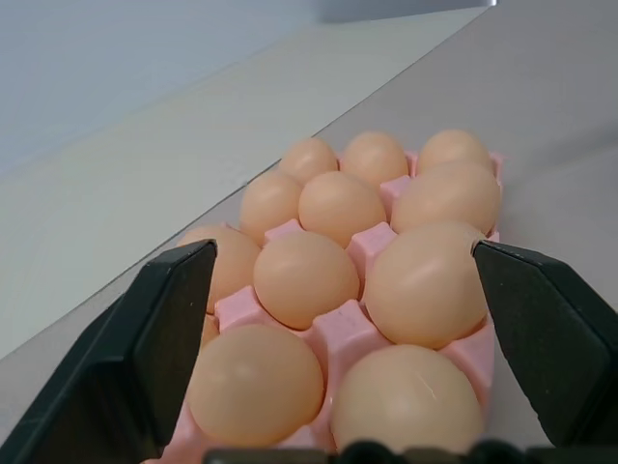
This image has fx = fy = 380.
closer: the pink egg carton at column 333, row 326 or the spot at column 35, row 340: pink egg carton at column 333, row 326
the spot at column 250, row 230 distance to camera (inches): 8.0
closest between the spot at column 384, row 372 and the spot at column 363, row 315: spot at column 384, row 372
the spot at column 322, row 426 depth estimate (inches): 4.5
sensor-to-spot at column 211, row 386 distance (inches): 4.5
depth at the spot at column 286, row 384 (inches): 4.6
